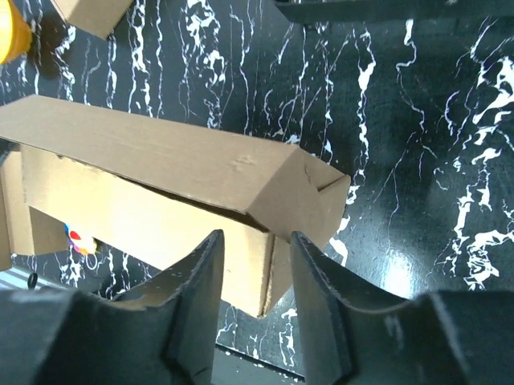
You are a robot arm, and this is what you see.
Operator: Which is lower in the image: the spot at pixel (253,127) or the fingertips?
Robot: The fingertips
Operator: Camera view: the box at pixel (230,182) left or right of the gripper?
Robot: Left
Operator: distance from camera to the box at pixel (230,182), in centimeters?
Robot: 17cm
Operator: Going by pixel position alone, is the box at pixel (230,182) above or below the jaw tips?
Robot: Above
